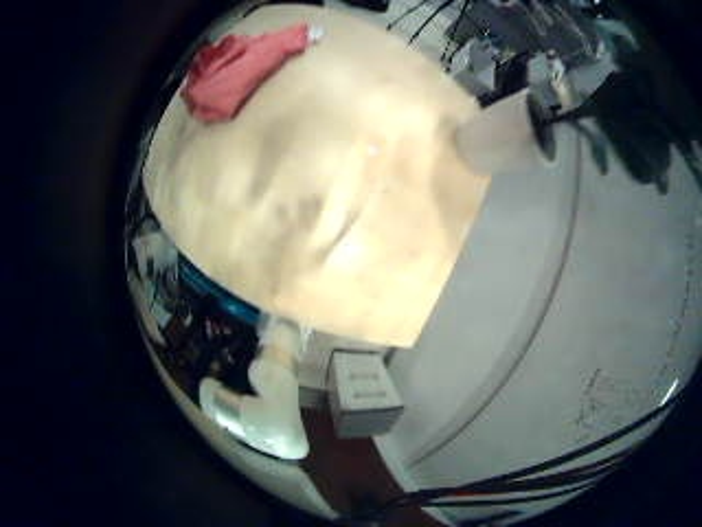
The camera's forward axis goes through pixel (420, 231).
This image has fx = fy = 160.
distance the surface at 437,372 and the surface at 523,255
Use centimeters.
I'd say 80.4 cm.
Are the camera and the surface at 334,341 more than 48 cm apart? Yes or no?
yes
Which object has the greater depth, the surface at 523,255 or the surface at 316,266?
The surface at 523,255 is further.
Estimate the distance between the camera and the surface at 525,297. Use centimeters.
The camera is 63.2 cm from the surface at 525,297.
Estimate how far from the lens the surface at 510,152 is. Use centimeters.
Roughly 30.0 cm from the viewpoint.
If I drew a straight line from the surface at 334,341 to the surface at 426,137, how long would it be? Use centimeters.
It's about 135.8 cm.
